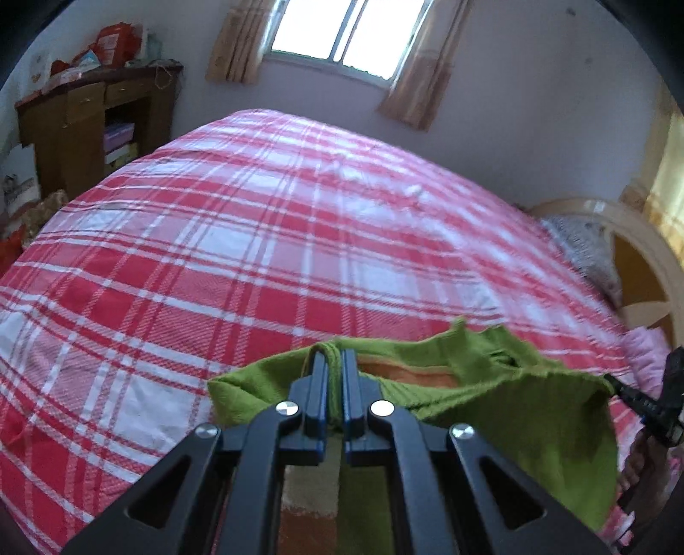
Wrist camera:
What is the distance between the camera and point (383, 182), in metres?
approx. 0.518 m
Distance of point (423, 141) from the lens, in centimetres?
approx. 160.2 cm
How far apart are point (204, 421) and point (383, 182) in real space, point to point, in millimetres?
approx. 531 mm
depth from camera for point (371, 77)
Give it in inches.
approx. 53.1 in
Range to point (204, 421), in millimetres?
approx. 122 mm
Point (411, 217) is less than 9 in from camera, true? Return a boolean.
false
